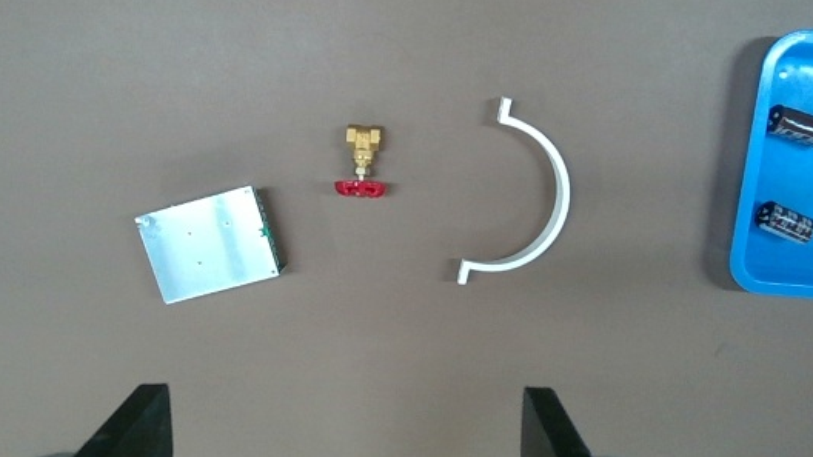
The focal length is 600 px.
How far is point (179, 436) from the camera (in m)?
0.69
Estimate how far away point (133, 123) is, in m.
0.64
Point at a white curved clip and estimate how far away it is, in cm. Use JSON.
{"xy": [561, 203], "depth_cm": 61.0}
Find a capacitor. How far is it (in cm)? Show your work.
Pixel: (776, 219)
Endpoints: (757, 210), (811, 235)
Span in the image = √((811 − 757)² + (235 − 210)²) = 60 px
True span ≈ 5.7 cm
Distance = focal length × true span / span in the image = 600 × 5.7 / 60 = 57.0 cm
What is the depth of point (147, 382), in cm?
68.5
